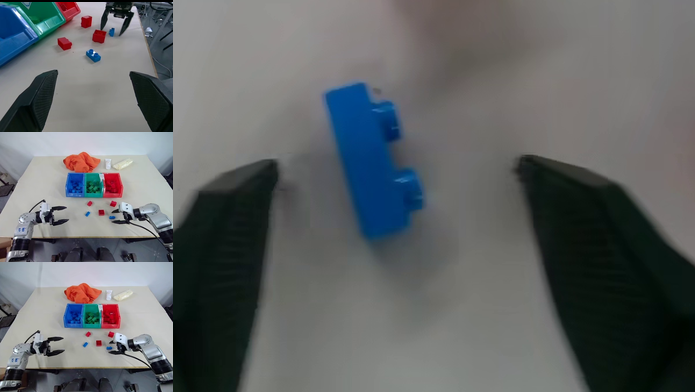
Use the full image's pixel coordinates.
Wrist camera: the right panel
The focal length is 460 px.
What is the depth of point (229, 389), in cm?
7.1
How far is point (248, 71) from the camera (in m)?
0.114
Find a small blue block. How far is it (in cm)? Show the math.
Location: (375, 160)
Opposite edges: (355, 84), (397, 231)
Apparent span = sqrt((397 - 355)**2 + (231 - 84)**2) = 153 px
Real span ~ 3.2 cm
Depth = focal length * real span / apparent span = 460 * 3.2 / 153 = 9.6 cm
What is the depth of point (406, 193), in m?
0.093
